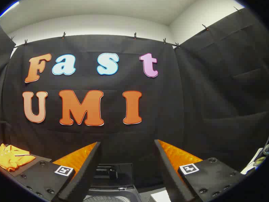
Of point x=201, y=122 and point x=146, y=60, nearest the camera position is point x=201, y=122.
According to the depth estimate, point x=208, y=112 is eighty-one centimetres from the camera.
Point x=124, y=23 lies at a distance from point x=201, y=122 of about two hundred six centimetres.
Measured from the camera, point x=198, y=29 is one hundred sixteen centimetres away.
